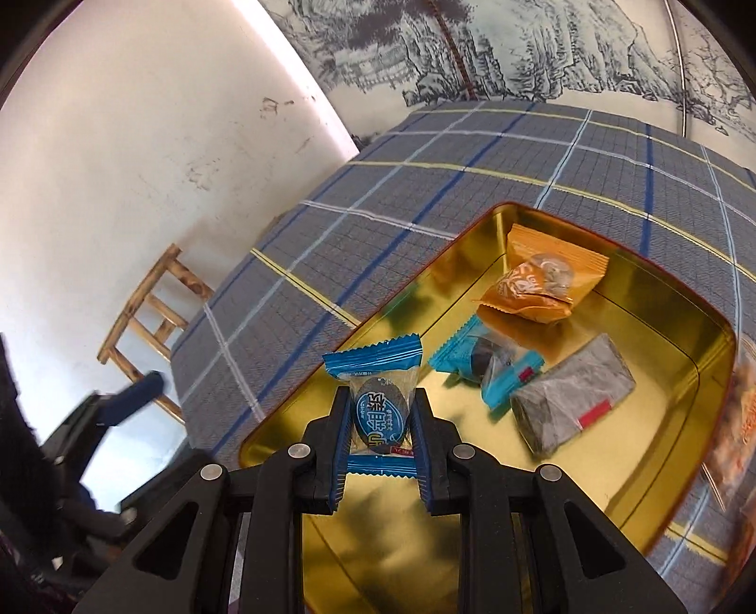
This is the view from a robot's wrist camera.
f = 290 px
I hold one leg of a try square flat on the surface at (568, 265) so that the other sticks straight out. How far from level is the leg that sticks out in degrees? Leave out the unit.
78
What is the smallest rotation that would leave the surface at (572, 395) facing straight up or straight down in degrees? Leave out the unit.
2
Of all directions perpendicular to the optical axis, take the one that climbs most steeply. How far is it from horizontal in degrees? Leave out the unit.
44
